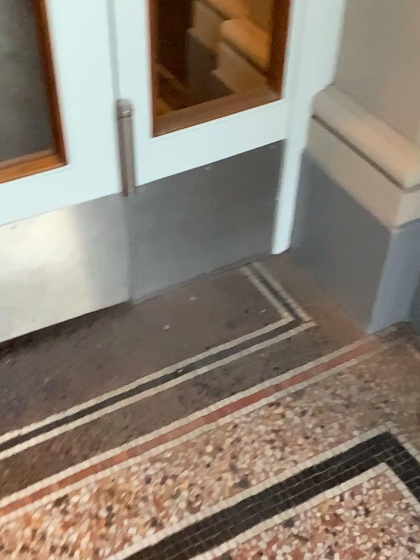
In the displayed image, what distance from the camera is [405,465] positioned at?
1.49m

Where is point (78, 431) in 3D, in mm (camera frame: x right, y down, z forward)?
(-257, 297, 1525)

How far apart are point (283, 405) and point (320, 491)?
20cm

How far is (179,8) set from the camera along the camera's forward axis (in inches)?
85.9

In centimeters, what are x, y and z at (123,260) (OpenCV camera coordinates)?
(-19, -4, 169)

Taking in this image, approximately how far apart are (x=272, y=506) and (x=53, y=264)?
643 millimetres

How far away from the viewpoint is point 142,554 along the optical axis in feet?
4.40

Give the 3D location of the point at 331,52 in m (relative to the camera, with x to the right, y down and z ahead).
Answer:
(0.24, -0.45, 1.59)

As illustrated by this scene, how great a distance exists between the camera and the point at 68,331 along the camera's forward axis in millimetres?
1716

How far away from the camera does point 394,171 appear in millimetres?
1494

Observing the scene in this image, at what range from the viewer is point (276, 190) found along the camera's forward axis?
70.5 inches

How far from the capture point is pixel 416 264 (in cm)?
165

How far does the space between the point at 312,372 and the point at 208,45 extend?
35.6 inches

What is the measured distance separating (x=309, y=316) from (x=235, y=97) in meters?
0.50

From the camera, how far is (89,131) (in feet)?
4.73

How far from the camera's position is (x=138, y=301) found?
1.77 meters
